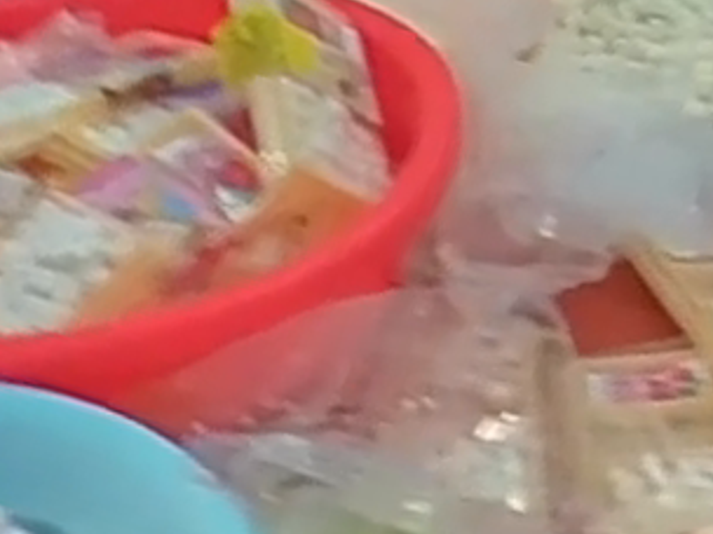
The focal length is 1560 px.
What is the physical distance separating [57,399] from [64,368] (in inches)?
0.78

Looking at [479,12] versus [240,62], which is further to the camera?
[479,12]

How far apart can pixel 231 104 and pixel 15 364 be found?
179mm

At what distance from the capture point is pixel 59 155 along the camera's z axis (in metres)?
0.706

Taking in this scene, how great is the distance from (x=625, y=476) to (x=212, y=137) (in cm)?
22.2

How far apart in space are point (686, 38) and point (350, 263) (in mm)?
322

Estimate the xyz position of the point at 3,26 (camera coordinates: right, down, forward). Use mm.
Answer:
(-171, -118, 804)

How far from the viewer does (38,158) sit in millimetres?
705

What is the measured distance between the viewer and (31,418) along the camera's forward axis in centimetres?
55.3

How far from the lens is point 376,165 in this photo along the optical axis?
2.282 feet

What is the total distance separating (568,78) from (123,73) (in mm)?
219

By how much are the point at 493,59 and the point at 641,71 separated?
0.312 ft

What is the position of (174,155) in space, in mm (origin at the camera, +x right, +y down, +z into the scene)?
(-74, -46, 666)

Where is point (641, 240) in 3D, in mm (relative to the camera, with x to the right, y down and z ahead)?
(130, -13, 709)

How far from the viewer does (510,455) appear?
0.627m

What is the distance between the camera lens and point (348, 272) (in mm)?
586

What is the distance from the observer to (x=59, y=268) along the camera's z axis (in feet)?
2.045

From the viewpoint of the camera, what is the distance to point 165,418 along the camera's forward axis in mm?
567

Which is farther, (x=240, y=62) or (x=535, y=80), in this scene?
(x=535, y=80)

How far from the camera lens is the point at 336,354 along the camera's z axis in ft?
1.780
